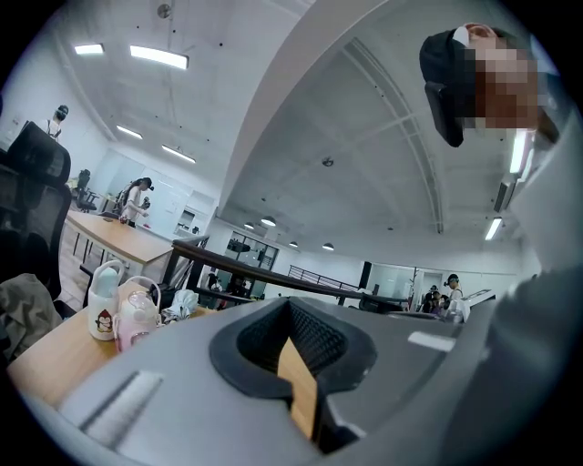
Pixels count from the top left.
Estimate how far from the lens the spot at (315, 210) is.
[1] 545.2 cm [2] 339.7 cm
1
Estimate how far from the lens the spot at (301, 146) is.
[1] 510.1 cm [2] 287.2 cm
2
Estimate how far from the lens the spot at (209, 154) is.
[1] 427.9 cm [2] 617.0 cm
1
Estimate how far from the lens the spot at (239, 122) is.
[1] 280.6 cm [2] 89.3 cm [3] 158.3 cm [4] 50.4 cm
1
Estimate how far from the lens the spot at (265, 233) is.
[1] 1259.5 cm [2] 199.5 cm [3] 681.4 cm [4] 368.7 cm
3
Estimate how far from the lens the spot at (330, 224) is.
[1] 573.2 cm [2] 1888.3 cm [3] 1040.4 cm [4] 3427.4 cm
1
